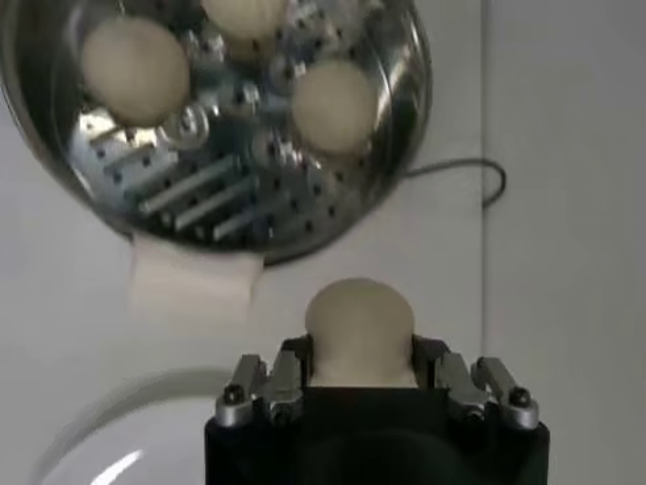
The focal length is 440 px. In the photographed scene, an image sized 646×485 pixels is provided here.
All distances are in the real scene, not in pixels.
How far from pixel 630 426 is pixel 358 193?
19.95 inches

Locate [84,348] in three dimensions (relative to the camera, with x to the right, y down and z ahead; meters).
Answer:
(-0.241, 0.108, 0.449)

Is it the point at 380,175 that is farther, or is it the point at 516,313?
the point at 516,313

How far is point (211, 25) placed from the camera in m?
0.38

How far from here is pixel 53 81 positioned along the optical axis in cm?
34.1

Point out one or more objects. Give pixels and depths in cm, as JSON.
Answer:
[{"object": "steamer", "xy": [213, 120], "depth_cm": 37.0}]

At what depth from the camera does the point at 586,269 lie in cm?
58.6

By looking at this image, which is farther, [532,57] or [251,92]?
[532,57]

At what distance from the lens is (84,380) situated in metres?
0.44

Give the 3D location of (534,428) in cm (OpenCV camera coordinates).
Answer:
(7.1, 6.2, 14.1)

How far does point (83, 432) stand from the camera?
0.43m

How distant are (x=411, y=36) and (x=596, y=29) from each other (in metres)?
0.52

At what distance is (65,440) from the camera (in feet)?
1.41

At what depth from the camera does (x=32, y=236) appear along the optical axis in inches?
18.11

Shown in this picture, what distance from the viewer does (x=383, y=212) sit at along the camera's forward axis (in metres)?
0.54

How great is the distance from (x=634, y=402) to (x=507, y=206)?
0.32 metres

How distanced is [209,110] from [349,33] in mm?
154

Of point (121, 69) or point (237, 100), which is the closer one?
point (121, 69)
